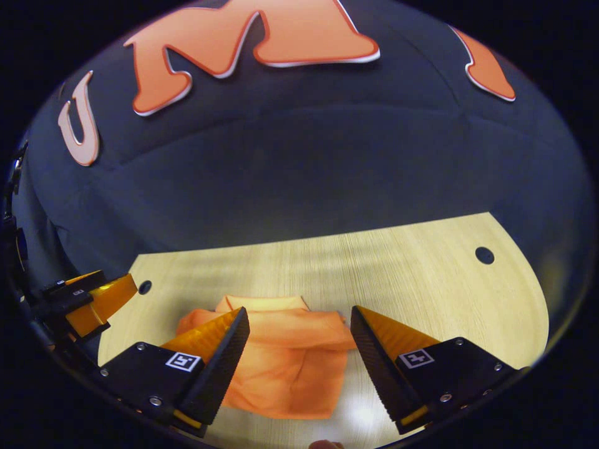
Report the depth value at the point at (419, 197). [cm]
37.7

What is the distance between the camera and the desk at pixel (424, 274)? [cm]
30.9

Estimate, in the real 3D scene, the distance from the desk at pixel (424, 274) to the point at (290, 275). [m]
0.261

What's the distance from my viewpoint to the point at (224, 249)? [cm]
47.6

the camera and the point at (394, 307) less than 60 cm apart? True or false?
True

